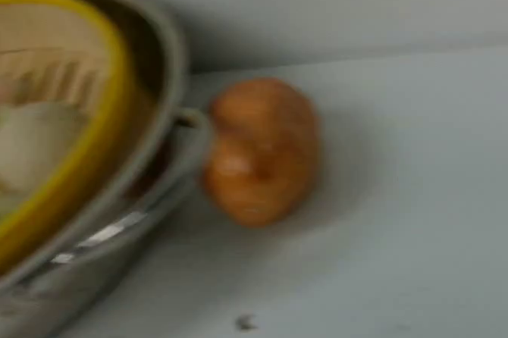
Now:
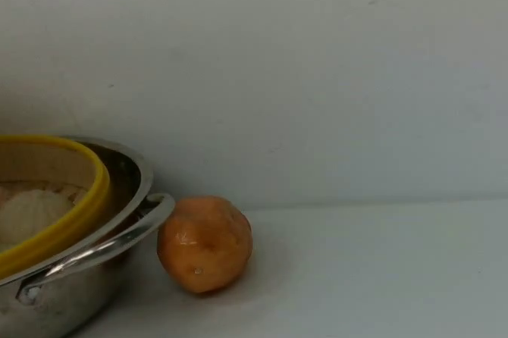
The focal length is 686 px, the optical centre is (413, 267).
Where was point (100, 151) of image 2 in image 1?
[115, 11]
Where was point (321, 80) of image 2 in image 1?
out of view
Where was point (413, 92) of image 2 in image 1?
out of view
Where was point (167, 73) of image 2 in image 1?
out of view
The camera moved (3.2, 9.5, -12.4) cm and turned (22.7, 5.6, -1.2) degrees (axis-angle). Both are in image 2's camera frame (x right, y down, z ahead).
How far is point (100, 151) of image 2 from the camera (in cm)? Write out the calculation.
Match in image 1: (115, 11)
Lens distortion: small
Without the rotation = (115, 11) rotated by (-22.7, -5.6, 1.2) degrees = (57, 282)
Parallax in y = 282 - 151 = 131 px
Pixels from centre = 282 - 267 = 15 px
Depth = (focal length * move down - pixels from centre * move ahead) / parallax = (686 * 9.5 - 15 * (-12.4)) / 131 = (6517 - (-186)) / 131 = 6703 / 131 = 51.2 cm
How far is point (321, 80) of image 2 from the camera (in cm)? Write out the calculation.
Match in image 1: out of view, so can't triangulate
Estimated depth ~ 51.2 cm
